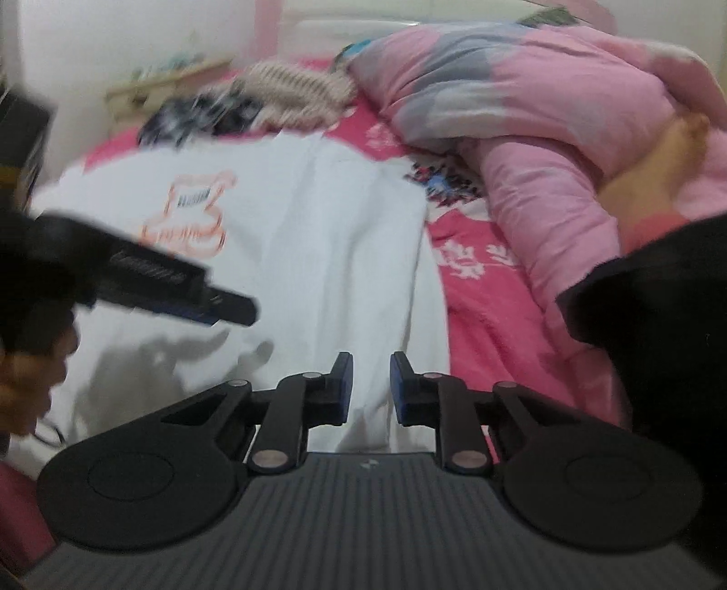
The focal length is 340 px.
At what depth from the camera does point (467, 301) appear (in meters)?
0.270

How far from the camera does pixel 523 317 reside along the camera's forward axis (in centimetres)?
26.9

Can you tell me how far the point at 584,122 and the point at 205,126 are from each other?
22.92 inches

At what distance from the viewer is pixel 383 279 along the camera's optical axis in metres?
0.271

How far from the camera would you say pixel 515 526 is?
4.0cm

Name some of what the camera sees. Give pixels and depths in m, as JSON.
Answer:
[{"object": "pink flowered sheet", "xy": [490, 308], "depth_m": 0.275}, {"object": "beige knit garment", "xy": [295, 86], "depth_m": 0.574}]

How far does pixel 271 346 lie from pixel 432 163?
0.381 m

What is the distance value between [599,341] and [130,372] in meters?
0.333

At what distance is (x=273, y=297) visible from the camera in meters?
0.264

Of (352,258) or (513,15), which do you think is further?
(513,15)

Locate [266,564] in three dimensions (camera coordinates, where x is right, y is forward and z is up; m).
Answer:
(-0.014, 0.034, -0.038)

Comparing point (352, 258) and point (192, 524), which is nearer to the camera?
point (192, 524)

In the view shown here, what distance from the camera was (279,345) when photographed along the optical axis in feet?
0.760

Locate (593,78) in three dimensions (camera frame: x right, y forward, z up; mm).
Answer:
(237, 251, 224)

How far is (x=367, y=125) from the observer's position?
24.46 inches

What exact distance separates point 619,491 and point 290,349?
0.700 feet

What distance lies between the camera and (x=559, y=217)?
267 mm

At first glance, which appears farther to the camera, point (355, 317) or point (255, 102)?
point (255, 102)
